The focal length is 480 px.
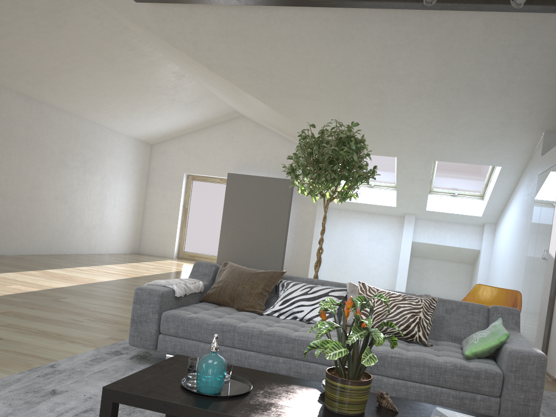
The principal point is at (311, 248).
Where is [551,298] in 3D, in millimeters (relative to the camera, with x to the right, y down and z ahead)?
(2300, 482, 4607)

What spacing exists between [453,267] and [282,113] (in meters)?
5.40

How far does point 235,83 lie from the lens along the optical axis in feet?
23.0

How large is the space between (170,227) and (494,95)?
8482 millimetres

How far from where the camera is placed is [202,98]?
33.2 feet

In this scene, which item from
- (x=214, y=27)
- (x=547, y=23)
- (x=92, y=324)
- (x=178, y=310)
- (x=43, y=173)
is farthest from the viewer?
(x=43, y=173)

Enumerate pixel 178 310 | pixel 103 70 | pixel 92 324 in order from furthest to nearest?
1. pixel 103 70
2. pixel 92 324
3. pixel 178 310

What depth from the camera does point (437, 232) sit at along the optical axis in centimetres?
988

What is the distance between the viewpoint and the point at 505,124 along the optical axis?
21.8ft

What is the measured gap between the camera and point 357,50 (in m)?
5.92

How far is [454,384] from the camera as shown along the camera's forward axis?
2.71 m

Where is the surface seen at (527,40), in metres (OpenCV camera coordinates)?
(2.37, -2.27, 5.28)

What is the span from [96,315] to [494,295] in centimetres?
416

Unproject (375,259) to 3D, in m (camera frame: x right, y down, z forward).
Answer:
(1.35, 0.24, 10.15)

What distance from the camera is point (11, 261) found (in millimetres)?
7608

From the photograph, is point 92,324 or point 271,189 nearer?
point 92,324

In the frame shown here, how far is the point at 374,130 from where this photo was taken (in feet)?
24.2

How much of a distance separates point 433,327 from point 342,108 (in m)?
4.49

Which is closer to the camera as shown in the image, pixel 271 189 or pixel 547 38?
pixel 547 38

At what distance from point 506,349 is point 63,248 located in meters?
9.24

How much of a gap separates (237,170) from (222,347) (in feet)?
30.0

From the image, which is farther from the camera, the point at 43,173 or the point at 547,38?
the point at 43,173

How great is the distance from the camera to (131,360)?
3.31 metres
